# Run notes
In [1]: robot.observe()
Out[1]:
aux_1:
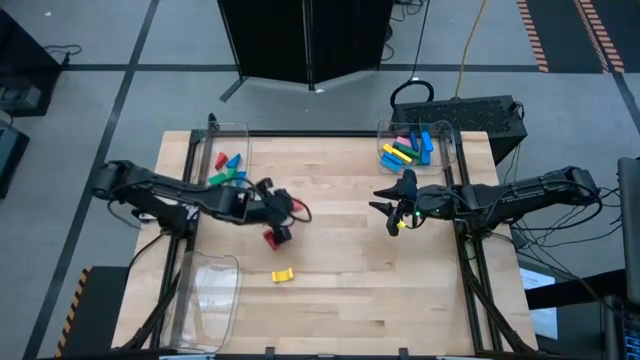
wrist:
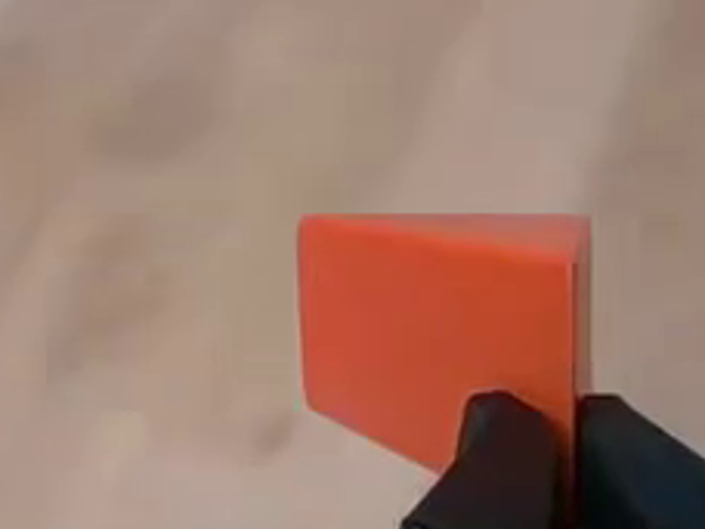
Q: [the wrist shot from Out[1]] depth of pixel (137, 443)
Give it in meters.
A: 0.261 m
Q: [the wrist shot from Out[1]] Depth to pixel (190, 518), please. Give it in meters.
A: 0.251 m
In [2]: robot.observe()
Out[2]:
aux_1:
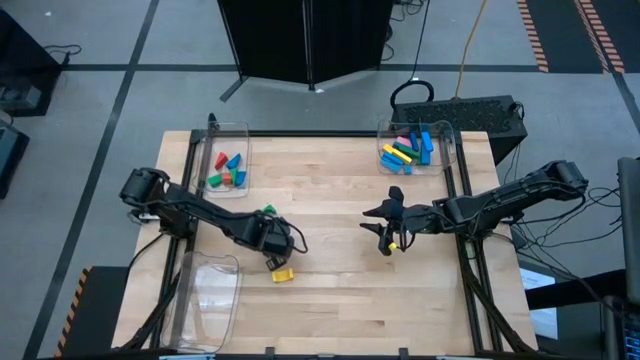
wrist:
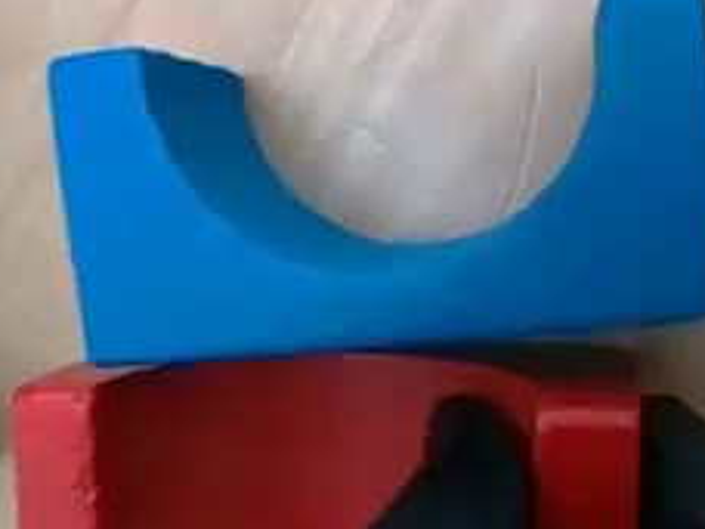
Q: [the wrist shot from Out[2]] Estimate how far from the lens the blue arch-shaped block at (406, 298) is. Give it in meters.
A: 0.089 m
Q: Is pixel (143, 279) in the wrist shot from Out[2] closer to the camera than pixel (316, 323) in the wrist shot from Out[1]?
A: yes
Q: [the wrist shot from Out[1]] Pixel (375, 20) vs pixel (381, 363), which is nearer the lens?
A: pixel (381, 363)
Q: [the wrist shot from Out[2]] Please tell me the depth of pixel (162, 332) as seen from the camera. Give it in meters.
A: 0.093 m
